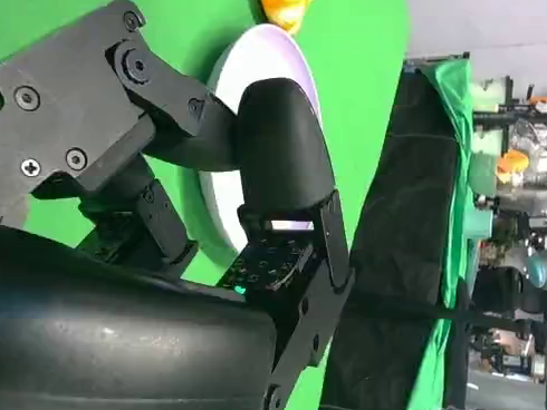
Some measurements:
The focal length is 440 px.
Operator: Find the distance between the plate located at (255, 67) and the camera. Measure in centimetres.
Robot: It's roughly 35.1cm from the lens.
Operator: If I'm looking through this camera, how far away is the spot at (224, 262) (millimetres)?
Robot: It's roughly 350mm from the lens.
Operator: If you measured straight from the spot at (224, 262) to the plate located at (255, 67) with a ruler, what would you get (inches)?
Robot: Just about 6.2in.
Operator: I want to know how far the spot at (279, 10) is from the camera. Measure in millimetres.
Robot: The camera is 365mm from the spot at (279, 10).
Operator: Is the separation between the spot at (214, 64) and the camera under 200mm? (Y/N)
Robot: N.
